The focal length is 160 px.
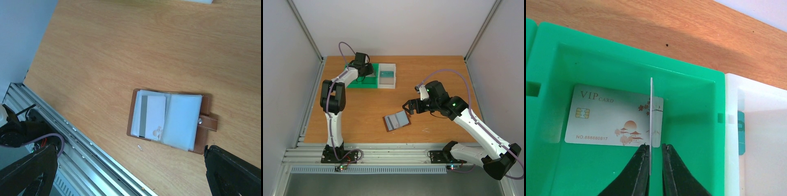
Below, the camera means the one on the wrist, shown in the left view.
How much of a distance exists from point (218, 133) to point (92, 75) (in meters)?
0.327

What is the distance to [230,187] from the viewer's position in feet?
0.252

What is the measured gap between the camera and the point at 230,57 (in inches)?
11.04

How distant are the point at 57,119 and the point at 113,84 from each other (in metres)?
0.217

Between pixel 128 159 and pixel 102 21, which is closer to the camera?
pixel 128 159

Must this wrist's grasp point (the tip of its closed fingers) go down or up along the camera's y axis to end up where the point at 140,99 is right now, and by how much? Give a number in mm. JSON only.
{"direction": "up", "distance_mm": 28}

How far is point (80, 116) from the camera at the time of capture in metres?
0.436

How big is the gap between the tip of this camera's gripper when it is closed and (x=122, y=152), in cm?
27.4

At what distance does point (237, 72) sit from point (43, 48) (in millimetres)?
607

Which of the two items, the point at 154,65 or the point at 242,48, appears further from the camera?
the point at 154,65

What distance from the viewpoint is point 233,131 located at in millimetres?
260

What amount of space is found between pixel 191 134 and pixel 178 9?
0.265m

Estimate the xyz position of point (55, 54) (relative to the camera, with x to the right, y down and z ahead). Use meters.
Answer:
(-0.250, -0.144, 0.542)

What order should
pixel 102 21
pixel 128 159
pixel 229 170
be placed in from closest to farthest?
1. pixel 229 170
2. pixel 128 159
3. pixel 102 21

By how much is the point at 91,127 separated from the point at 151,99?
0.591ft

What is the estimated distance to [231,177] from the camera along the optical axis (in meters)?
0.069

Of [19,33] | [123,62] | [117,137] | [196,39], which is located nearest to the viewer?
[196,39]

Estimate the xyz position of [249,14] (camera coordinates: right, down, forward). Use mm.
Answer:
(210, -144, 277)

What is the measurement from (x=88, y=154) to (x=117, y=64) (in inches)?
9.39

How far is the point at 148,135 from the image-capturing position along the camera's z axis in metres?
0.320

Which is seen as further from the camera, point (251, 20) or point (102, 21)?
point (102, 21)

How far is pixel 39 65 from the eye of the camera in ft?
1.905

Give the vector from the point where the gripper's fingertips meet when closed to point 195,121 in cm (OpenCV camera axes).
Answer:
(11.1, 0.8, 17.5)

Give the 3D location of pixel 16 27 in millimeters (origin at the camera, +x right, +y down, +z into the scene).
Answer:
(-415, -256, 586)

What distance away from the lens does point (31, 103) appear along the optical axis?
55.9cm

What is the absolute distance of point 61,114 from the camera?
0.474 m

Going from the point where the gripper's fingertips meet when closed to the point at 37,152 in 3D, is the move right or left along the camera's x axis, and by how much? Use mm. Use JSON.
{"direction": "left", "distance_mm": 47}
